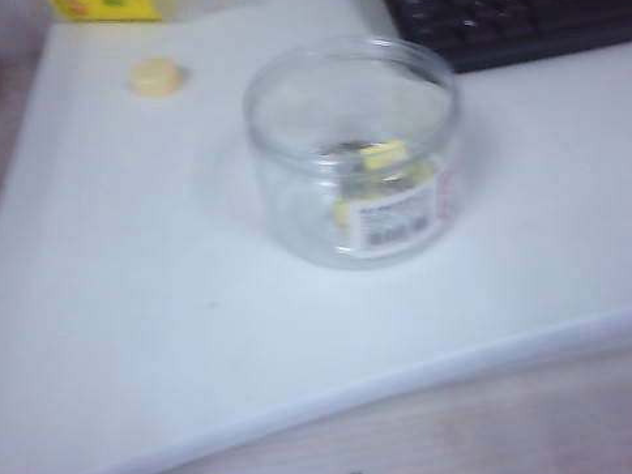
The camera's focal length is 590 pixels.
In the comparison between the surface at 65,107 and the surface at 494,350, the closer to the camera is the surface at 494,350.
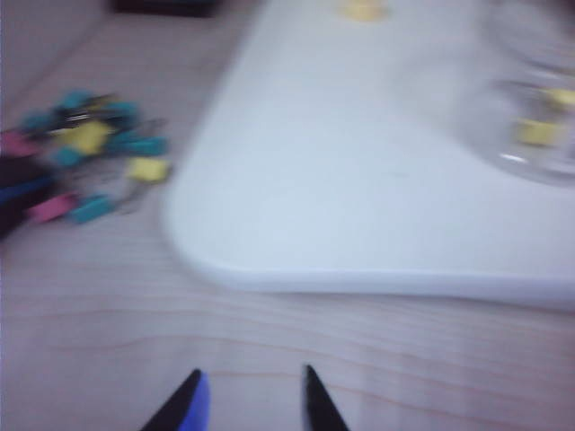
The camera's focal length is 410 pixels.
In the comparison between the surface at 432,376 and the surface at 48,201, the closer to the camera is the surface at 432,376.
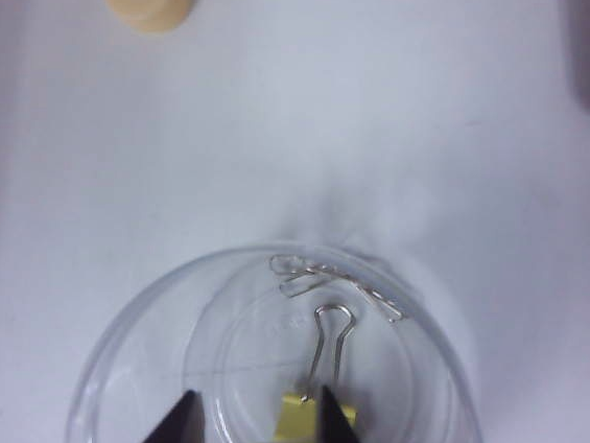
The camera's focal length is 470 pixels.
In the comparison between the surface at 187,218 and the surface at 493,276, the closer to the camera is the surface at 493,276.
